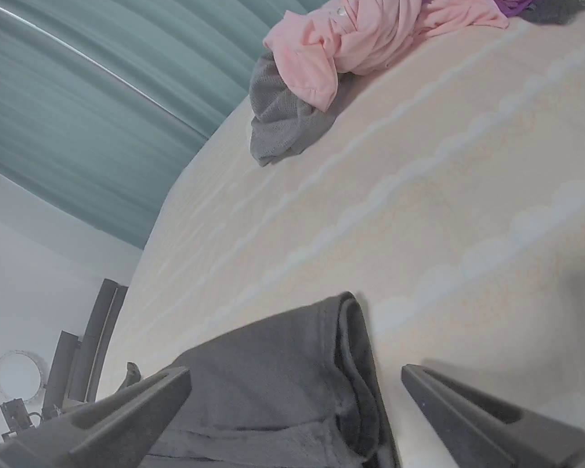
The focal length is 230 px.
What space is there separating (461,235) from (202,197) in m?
0.552

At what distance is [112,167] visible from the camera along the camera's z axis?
5.360ft

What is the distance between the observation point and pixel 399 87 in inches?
8.18

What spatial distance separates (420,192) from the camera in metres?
0.137

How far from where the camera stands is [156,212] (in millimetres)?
2057

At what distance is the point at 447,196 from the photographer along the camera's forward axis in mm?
123

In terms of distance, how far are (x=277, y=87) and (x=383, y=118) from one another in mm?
148

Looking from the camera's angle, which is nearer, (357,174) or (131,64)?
(357,174)

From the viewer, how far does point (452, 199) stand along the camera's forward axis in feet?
0.392

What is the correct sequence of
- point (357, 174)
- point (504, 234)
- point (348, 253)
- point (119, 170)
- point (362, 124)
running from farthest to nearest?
point (119, 170) → point (362, 124) → point (357, 174) → point (348, 253) → point (504, 234)

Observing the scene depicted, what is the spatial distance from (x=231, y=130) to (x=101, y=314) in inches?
87.71

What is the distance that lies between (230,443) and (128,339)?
591 millimetres

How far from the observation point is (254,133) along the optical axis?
34.0 centimetres

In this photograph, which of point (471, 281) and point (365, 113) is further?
point (365, 113)

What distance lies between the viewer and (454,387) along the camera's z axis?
0.060 m

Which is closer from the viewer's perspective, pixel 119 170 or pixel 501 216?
pixel 501 216

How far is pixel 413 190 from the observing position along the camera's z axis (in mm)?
142

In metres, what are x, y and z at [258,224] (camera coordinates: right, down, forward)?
(-0.040, -0.011, 0.270)

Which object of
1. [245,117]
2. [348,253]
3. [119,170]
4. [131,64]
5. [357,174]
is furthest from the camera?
[119,170]

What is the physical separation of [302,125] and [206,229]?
0.829 ft

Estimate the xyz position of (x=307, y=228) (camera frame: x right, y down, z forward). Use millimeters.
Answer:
(13, -5, 200)

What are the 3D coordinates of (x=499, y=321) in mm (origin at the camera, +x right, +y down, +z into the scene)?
(89, 35, 76)

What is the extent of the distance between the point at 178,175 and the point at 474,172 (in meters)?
1.985
